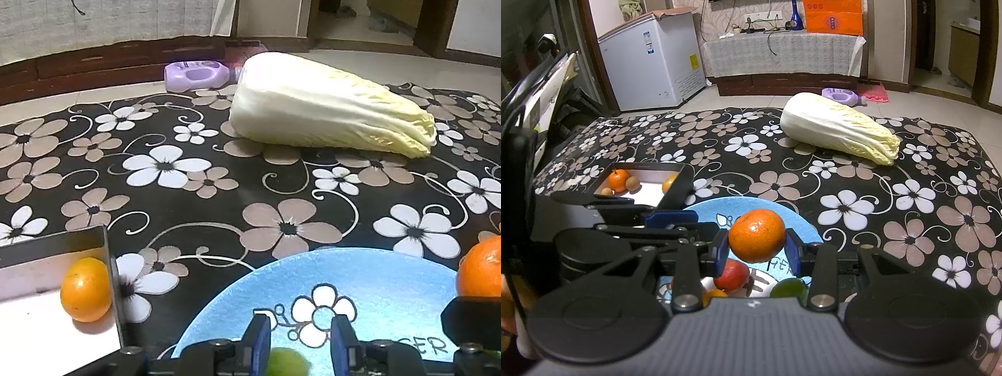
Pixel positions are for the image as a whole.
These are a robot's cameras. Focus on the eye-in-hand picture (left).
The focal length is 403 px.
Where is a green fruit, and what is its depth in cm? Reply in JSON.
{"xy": [284, 373], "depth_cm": 19.5}
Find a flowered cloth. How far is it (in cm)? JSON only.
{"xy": [33, 173], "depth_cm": 31.4}
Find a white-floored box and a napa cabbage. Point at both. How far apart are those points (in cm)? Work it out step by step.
White-floored box: pixel (7, 270), depth ≈ 19.8 cm
Napa cabbage: pixel (330, 114), depth ≈ 35.1 cm
Offset across the image ≈ 24.3 cm
Depth offset = 35.1 - 19.8 = 15.3 cm
Distance = √(offset across the image² + depth offset²) = √(24.3² + 15.3²) = 28.7 cm
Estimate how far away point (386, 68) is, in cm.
211.6
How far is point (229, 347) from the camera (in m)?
0.12
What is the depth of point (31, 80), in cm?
135.1
